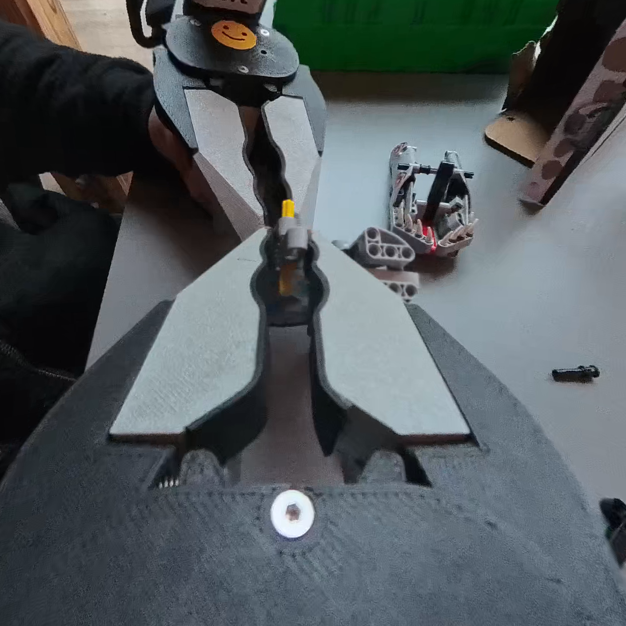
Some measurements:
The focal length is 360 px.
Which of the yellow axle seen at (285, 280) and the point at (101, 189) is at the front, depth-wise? The yellow axle seen at (285, 280)
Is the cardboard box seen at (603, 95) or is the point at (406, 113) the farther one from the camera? The point at (406, 113)
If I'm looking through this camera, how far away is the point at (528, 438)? 7.0 centimetres
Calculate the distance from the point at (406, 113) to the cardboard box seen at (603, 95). 17.2 centimetres
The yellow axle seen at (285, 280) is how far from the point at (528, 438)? 9.6 centimetres
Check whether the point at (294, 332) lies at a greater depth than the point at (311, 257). Yes
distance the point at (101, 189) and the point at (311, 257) 117.0 centimetres
